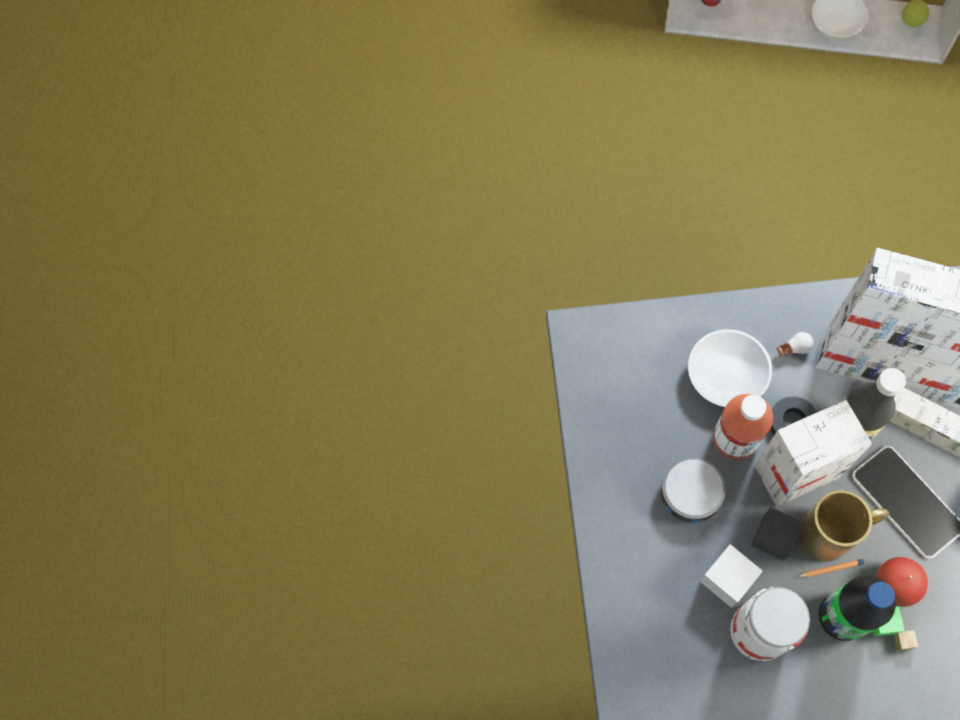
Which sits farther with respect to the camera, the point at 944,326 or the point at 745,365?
the point at 745,365

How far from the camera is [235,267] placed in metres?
2.636

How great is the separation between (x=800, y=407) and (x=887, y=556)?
0.230m

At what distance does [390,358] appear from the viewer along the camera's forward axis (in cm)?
253.8

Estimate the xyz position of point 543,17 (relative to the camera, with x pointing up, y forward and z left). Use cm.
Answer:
(84.8, 283.4, -15.7)

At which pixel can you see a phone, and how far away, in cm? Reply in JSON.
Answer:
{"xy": [908, 502], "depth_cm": 155.8}

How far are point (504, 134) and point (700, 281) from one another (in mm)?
588

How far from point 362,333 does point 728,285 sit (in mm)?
826

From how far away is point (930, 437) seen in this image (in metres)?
1.580

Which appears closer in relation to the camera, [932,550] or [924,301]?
[924,301]

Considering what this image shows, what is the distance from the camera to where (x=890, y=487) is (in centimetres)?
156.6

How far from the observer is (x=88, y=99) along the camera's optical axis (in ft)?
9.240

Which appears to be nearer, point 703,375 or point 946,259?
point 703,375

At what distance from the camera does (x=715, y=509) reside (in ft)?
5.061

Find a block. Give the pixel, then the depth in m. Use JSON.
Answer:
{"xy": [905, 640], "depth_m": 1.482}

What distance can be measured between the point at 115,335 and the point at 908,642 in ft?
5.973

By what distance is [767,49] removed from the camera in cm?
276.9

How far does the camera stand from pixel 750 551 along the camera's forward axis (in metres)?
1.553

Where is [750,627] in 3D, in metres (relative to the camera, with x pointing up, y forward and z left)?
(-0.326, 1.396, -0.330)
